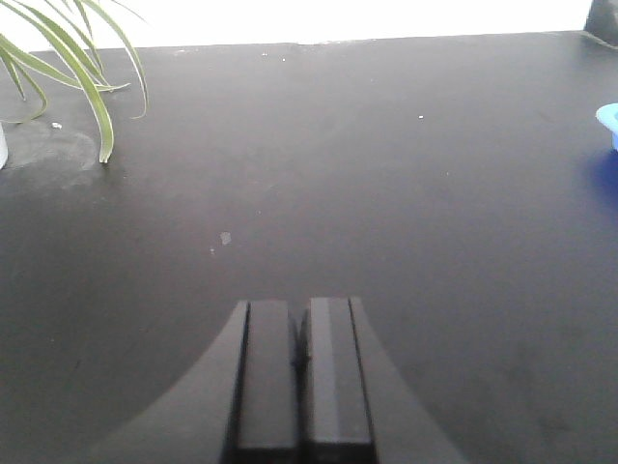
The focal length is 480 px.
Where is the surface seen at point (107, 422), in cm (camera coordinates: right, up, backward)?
(-9.5, -10.4, -24.0)

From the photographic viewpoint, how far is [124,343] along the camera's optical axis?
0.922ft

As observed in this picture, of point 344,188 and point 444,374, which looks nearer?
point 444,374

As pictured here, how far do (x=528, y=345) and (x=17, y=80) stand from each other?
25.04 inches

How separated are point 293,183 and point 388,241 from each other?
0.361 feet

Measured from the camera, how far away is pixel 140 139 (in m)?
0.500

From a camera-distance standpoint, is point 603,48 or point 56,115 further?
point 603,48

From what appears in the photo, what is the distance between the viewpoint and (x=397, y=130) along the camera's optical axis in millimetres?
497

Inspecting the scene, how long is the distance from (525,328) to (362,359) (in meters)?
0.226

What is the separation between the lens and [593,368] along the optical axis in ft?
0.841

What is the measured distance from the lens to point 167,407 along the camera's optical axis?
76mm

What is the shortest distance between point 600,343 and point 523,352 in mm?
44

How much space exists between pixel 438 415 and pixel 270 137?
327 millimetres

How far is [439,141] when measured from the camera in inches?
18.73

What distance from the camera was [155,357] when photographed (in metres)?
0.272

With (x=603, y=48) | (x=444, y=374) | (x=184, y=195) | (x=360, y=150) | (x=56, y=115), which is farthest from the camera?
(x=603, y=48)

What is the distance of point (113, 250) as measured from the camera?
1.157 ft

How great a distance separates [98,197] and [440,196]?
0.290 metres

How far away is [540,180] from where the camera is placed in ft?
1.353

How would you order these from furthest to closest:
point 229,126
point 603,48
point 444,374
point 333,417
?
point 603,48
point 229,126
point 444,374
point 333,417

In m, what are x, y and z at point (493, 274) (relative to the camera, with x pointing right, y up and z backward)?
(0.129, -0.041, -0.320)

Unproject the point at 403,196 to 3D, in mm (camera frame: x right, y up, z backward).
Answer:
(87, 13, -398)

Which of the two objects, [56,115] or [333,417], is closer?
[333,417]
